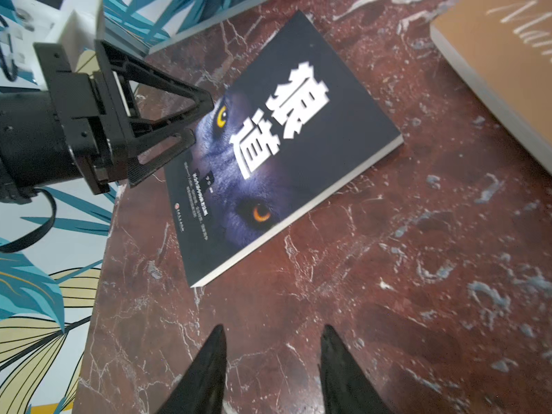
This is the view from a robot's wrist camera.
Prompt: Quick one: depth of the surface at (396, 77) (centimetres)? Answer in a sentence.
Response: The range from the camera to the surface at (396, 77) is 16.3 centimetres.

Prompt: Quick one: depth of the surface at (351, 164) (centimetres)? Answer in a sentence.
Response: The range from the camera to the surface at (351, 164) is 15.3 centimetres.

Prompt: Quick one: depth of the dark wolf-cover book at (278, 150) (centimetres)? Answer in a sentence.
Response: The range from the camera to the dark wolf-cover book at (278, 150) is 18.8 centimetres.

Prompt: Quick one: depth of the surface at (228, 114) (centimetres)? Answer in a sentence.
Response: The range from the camera to the surface at (228, 114) is 23.0 centimetres.

Prompt: Quick one: depth of the surface at (496, 385) (centimetres)? Answer in a sentence.
Response: The range from the camera to the surface at (496, 385) is 11.9 centimetres.

